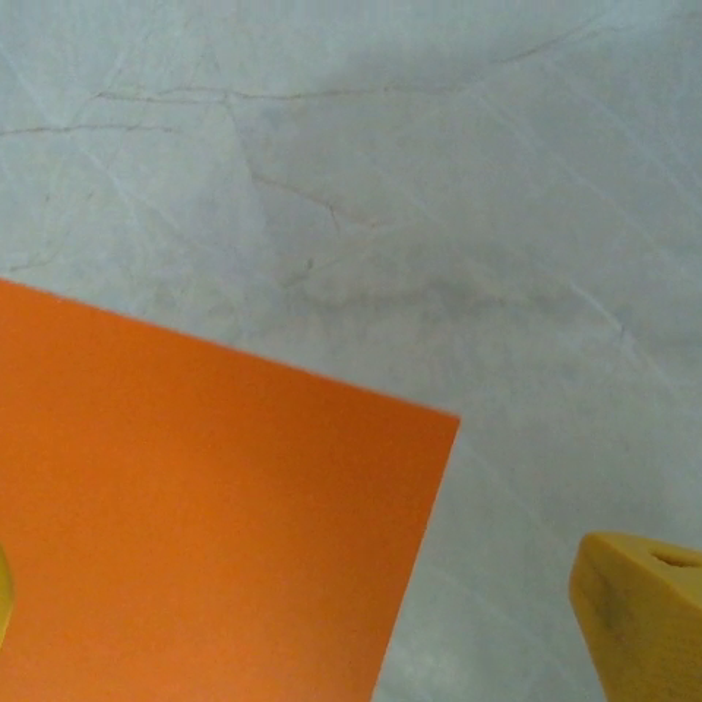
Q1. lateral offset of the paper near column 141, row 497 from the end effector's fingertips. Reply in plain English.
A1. The lateral shift required before the jaws line up with the paper near column 141, row 497 is 1.3 inches left.

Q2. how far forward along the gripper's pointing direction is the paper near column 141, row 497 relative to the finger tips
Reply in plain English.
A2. Counting only the direction the gripper points, the paper near column 141, row 497 is ahead of the jaw tips by 1.4 inches.

